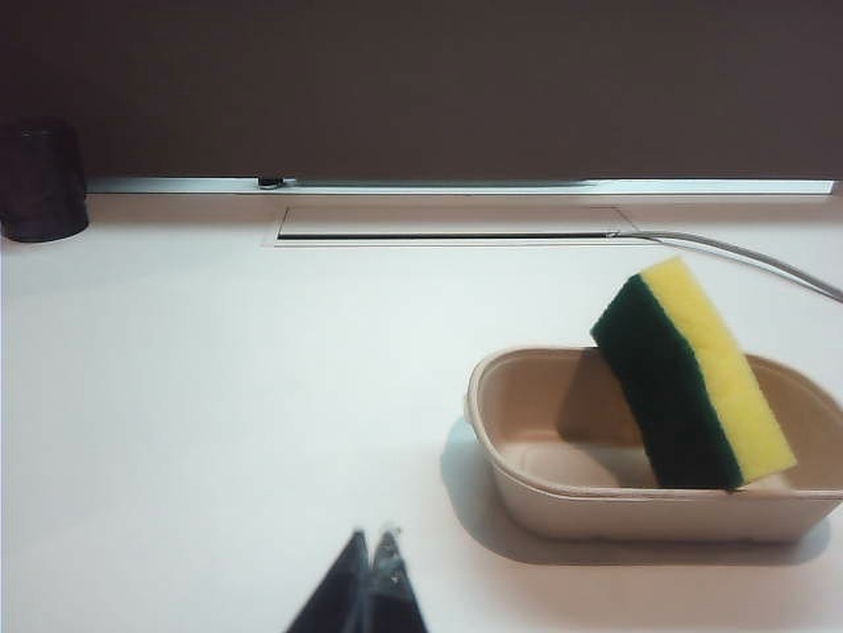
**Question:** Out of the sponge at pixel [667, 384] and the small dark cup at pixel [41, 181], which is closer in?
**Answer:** the sponge

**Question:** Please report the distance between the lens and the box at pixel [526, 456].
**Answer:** 13 inches

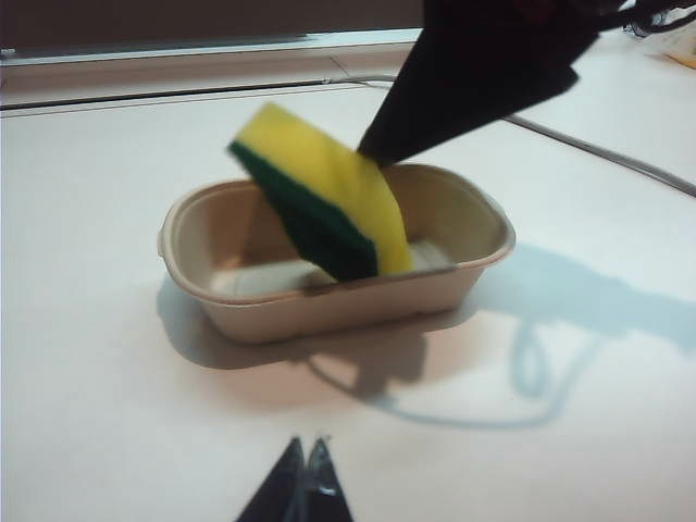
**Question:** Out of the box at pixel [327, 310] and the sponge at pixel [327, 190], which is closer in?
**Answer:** the sponge

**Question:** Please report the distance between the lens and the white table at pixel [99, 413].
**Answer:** 9 inches

